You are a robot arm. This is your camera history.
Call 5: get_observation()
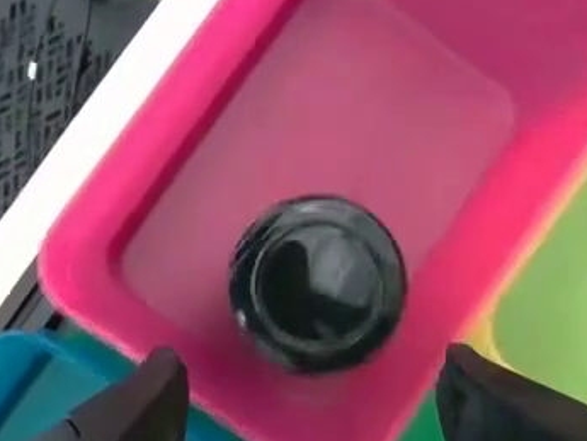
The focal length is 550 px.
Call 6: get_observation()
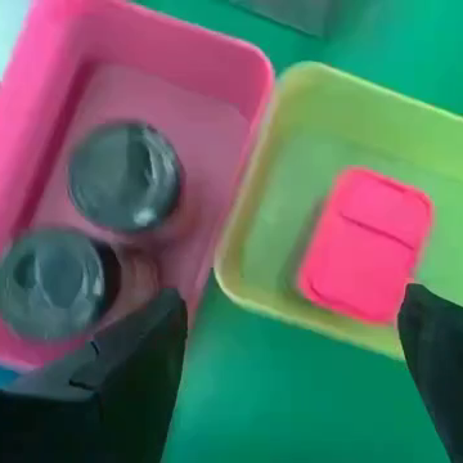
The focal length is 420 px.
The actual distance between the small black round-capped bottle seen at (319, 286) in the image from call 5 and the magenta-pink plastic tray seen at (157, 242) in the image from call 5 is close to 119mm.
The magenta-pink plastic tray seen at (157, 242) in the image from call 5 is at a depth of 236mm.
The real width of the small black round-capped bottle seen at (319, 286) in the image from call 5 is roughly 43mm.
